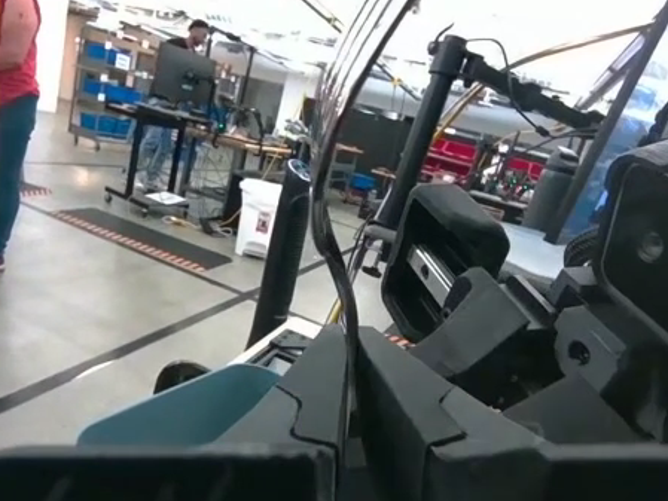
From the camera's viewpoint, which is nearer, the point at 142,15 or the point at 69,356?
the point at 69,356

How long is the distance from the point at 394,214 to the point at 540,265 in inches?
11.77

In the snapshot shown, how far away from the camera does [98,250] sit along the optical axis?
10.243 ft

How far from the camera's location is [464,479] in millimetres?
51

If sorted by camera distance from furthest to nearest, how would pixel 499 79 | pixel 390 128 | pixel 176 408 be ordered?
pixel 390 128 > pixel 499 79 > pixel 176 408

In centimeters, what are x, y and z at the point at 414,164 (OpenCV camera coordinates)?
(16.2, -17.5, 99.8)

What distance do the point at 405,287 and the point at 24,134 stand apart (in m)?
2.580

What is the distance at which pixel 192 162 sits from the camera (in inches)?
181.26

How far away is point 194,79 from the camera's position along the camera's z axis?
400.1 centimetres

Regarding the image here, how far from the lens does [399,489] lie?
0.235ft

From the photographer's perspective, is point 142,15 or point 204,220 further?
point 142,15

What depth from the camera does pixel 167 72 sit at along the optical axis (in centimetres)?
382.2

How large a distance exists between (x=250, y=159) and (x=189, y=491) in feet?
16.886

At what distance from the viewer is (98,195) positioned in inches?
170.06

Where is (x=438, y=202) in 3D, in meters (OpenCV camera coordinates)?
(0.039, -0.018, 0.186)

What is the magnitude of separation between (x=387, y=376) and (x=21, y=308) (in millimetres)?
2582

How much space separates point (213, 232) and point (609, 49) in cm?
360.0

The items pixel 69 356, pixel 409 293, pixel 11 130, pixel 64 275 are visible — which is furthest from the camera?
pixel 64 275

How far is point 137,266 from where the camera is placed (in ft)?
9.932

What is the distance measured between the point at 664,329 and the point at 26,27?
258.1 cm

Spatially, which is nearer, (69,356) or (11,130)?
(69,356)

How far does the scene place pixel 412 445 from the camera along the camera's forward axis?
66mm

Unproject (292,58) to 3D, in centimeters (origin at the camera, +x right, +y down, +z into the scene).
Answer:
(-46.9, -211.4, 533.1)
